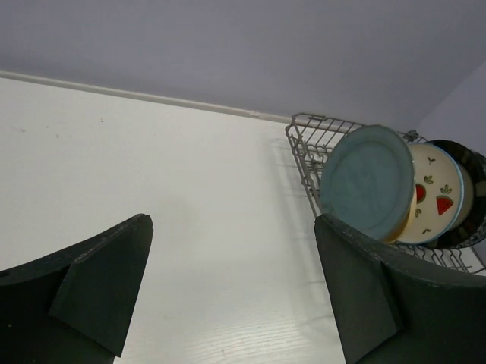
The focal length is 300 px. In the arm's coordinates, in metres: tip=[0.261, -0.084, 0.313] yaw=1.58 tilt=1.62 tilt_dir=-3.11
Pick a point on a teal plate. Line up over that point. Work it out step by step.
Teal plate: pixel (364, 183)
Where the gripper would land: (158, 355)
Gap right in the picture: about 0.293 m
Gap up in the picture: about 0.268 m
Picture right, in the arm's axes = (cos(yaw), sin(yaw)) = (cos(1.58), sin(1.58)) = (-0.009, 1.000)
Picture up, in the arm's axes = (-sin(yaw), cos(yaw)) = (-1.000, -0.009)
Move = gap right * picture right + gap up * picture up = 0.293 * (-0.009, 1.000) + 0.268 * (-1.000, -0.009) = (-0.271, 0.291) m
Goal = tip + move = (0.261, -0.084) + (-0.271, 0.291) = (-0.010, 0.207) m
Distance to move = sqrt((-0.271)^2 + 0.291^2) = 0.398 m
Already lined up (within 0.02 m)? 0.398 >= 0.02, so no
